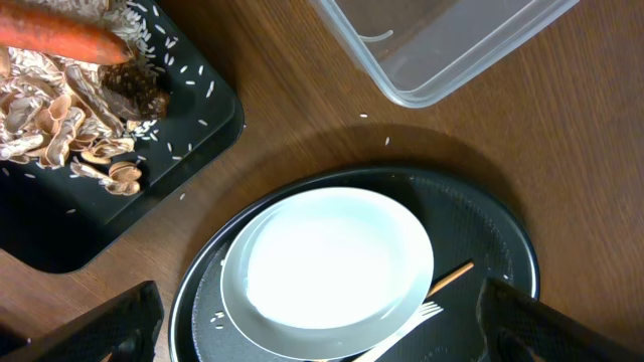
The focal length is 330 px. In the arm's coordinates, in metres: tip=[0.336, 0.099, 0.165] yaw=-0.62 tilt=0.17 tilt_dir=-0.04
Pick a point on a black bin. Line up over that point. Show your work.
Black bin: at (60, 236)
Going straight down, the gripper lands at: (290, 145)
Error right in the picture ≈ -0.181 m
Error up in the picture ≈ -0.065 m
Picture right, in the arm's axes = (cos(yaw), sin(yaw)) = (cos(-0.62), sin(-0.62)) = (0.814, -0.581)
Picture up, in the arm's axes = (-sin(yaw), cos(yaw)) = (0.581, 0.814)
Move = error right × picture right + error up × picture up = -0.181 × (0.814, -0.581) + (-0.065) × (0.581, 0.814) = (-0.185, 0.052) m
New position = tip + move = (0.336, 0.099) + (-0.185, 0.052) = (0.151, 0.151) m
Distance to move = √((-0.185)² + 0.052²) = 0.192 m
Lined up before moving (within 0.02 m)? 0.192 ≥ 0.02, so no
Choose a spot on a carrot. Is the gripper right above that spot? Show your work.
Carrot: at (60, 39)
Going straight down, the gripper lands at: (290, 145)
Error right in the picture ≈ -0.128 m
Error up in the picture ≈ 0.074 m
Picture right, in the arm's axes = (cos(yaw), sin(yaw)) = (cos(-0.62), sin(-0.62)) = (0.814, -0.581)
Picture up, in the arm's axes = (-sin(yaw), cos(yaw)) = (0.581, 0.814)
Move = error right × picture right + error up × picture up = -0.128 × (0.814, -0.581) + 0.074 × (0.581, 0.814) = (-0.061, 0.135) m
New position = tip + move = (0.336, 0.099) + (-0.061, 0.135) = (0.275, 0.234) m
Distance to move = √((-0.061)² + 0.135²) = 0.148 m
Lined up (within 0.02 m)? 0.148 ≥ 0.02, so no
